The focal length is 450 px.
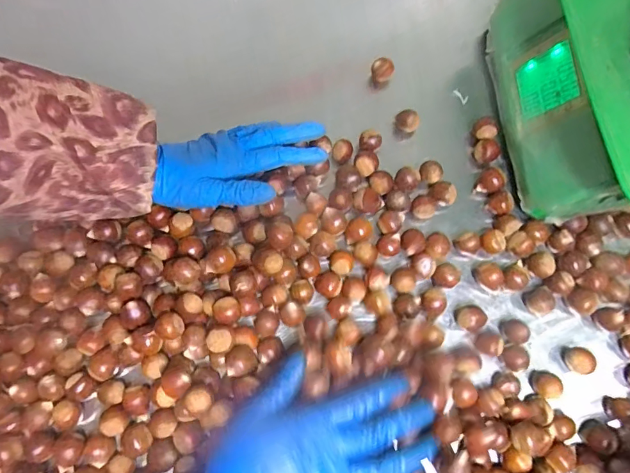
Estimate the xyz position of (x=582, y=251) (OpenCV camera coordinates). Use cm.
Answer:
(23.2, 1.3, 38.9)

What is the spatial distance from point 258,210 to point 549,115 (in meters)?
0.26

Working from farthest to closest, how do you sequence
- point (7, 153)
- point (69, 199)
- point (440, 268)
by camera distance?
point (440, 268)
point (69, 199)
point (7, 153)

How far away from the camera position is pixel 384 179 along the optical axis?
0.40 meters

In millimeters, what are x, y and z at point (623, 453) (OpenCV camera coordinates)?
(238, 167, 346)

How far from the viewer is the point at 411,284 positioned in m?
0.38

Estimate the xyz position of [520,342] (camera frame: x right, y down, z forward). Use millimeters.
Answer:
(169, 87, 369)

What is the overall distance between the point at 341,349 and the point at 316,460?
80 mm

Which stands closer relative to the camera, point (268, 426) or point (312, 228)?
point (268, 426)

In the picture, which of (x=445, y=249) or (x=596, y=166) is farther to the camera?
(x=445, y=249)

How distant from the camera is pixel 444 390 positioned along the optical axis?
0.34 metres

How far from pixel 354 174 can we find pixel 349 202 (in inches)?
1.10

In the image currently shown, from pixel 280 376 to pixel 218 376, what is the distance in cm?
6.2

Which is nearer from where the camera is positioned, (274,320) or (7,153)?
(7,153)

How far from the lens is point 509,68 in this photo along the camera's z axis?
1.383 ft

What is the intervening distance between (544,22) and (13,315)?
0.52 meters

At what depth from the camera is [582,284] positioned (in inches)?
15.05

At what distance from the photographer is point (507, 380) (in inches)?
14.42

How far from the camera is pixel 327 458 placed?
299mm

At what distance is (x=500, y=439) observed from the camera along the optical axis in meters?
0.35

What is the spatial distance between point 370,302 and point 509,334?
0.12 metres

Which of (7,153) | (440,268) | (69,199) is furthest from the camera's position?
(440,268)

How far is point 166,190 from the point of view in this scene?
0.35 metres
